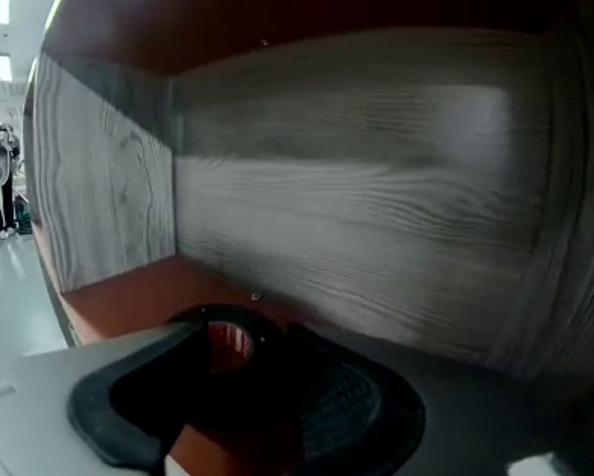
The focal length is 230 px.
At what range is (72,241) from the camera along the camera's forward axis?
13.6 centimetres

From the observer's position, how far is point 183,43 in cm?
11.5

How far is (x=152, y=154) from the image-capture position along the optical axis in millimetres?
187

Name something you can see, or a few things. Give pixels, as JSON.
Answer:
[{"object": "black tape roll", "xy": [240, 320]}]

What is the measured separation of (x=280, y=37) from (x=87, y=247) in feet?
0.75

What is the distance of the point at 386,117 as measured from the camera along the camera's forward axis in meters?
0.12

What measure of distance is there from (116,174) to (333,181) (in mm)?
185

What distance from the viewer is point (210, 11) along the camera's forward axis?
0.283 ft

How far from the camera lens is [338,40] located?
0.385ft

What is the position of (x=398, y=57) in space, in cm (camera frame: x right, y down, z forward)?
(6.4, -10.1, 10.9)

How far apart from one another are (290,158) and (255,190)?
4.1 centimetres

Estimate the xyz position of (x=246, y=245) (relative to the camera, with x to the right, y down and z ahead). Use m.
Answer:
(-0.044, 0.007, 0.200)

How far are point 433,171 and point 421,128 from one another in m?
0.03

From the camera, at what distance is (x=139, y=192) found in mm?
184

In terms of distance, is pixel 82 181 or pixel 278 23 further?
pixel 82 181

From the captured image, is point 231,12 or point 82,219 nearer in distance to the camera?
point 231,12

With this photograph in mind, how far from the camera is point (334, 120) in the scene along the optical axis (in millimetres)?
138
